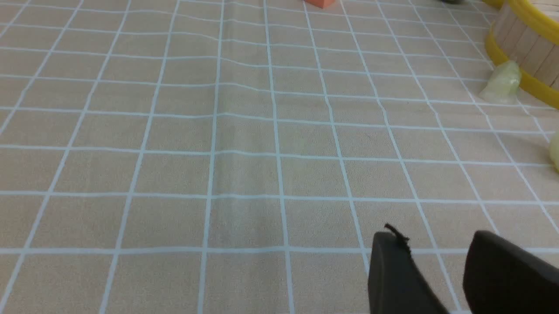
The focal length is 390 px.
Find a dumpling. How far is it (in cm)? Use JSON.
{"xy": [502, 83], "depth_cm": 38.3}
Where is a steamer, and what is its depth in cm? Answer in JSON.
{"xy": [523, 39], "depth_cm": 38.7}
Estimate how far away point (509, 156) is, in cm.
32.0
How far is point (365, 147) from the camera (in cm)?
30.6
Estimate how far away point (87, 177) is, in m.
0.254
